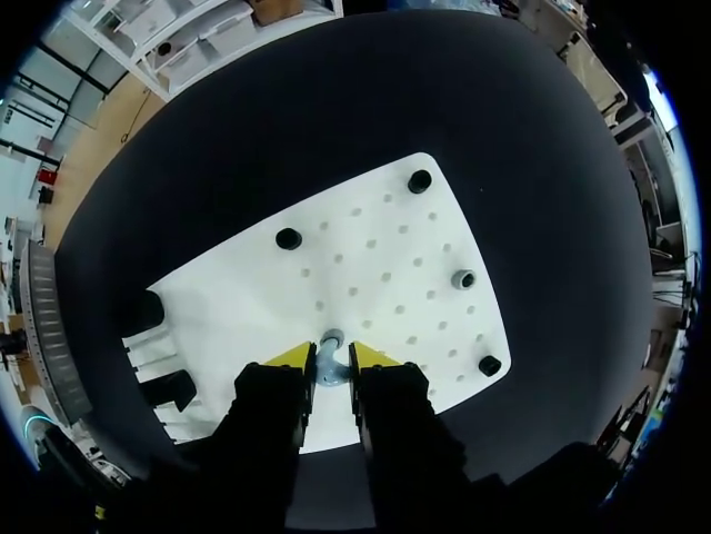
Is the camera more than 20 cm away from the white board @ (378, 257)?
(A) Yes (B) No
(B) No
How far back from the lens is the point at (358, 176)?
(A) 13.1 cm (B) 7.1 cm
(A) 13.1 cm
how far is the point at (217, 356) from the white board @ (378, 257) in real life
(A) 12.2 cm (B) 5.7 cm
(A) 12.2 cm
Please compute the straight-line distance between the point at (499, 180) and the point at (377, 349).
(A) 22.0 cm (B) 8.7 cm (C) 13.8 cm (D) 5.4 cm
(C) 13.8 cm
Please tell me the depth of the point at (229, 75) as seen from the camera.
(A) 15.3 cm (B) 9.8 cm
(A) 15.3 cm
